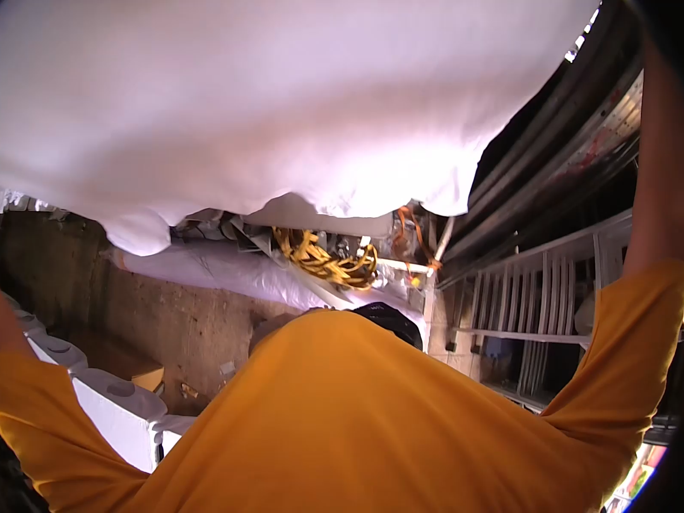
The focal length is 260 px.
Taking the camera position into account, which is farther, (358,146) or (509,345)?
(509,345)

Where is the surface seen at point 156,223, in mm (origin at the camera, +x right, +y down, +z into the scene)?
(-327, -59, 379)

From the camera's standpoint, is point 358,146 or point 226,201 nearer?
point 358,146

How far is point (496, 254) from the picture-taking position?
52.45 inches

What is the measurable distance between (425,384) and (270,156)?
1.035 ft

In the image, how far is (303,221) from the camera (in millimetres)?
653

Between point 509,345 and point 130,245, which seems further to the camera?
point 509,345

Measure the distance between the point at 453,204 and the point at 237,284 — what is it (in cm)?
109.4

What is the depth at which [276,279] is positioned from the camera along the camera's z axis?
1.218 m

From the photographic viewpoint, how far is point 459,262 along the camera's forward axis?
61.83 inches

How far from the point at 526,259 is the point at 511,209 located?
1.523ft

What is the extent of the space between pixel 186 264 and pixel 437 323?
59.07 inches

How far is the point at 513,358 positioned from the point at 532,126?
1647mm

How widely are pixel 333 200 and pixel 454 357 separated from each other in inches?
60.30

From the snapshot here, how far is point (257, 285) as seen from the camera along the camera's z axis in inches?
48.52

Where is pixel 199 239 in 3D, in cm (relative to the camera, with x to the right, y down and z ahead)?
(-73.5, -9.0, 121.2)

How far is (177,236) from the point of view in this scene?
119.2 cm

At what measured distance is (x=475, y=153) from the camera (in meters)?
0.298

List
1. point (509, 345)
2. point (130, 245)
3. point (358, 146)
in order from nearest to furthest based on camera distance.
point (358, 146), point (130, 245), point (509, 345)

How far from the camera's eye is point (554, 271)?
840 millimetres

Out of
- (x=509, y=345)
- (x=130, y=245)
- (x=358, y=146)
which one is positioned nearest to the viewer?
(x=358, y=146)

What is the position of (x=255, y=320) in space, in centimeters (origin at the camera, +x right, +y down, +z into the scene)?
(-47.4, 35.7, 137.6)

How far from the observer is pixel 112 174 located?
0.735 feet
